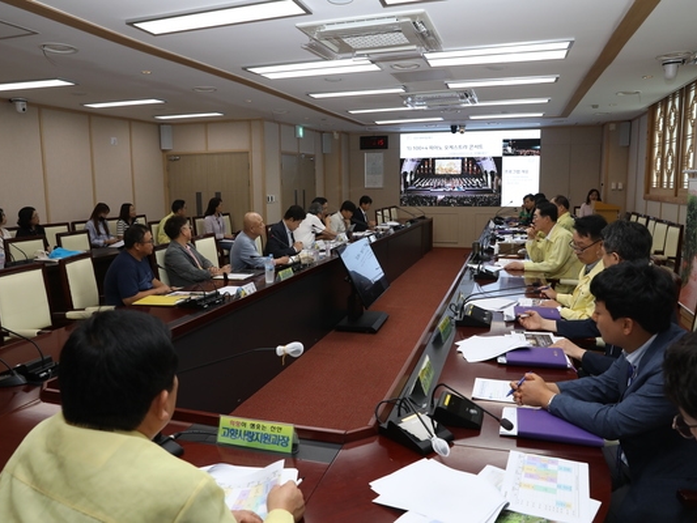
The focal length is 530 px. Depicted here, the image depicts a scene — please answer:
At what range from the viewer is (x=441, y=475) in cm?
129

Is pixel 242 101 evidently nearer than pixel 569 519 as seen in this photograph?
No

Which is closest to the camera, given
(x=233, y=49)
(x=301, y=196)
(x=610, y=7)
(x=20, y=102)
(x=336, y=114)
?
(x=610, y=7)

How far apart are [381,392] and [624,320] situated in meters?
2.21

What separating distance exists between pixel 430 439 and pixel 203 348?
1.68 metres

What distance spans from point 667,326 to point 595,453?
44cm

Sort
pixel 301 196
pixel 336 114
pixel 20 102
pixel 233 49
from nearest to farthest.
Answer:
pixel 233 49 < pixel 20 102 < pixel 336 114 < pixel 301 196

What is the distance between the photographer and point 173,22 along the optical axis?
11.8ft

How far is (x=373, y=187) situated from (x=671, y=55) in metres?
7.70

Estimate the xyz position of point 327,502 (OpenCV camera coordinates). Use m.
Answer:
(-0.05, 0.54, 1.19)

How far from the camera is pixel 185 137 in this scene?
31.3 ft

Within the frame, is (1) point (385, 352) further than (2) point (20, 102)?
No

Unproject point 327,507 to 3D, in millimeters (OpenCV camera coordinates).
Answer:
(-47, 545, 1166)

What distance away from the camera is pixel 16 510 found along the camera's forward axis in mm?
807

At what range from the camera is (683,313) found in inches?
194

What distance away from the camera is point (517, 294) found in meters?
3.40

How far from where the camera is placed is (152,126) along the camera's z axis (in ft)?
30.5

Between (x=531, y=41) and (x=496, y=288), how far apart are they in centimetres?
214

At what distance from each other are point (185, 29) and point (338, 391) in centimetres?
276

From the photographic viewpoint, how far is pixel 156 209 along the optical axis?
9500mm

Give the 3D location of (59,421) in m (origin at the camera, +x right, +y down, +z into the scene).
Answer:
(-0.47, 0.26, 0.85)

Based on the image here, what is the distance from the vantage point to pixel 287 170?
992 cm
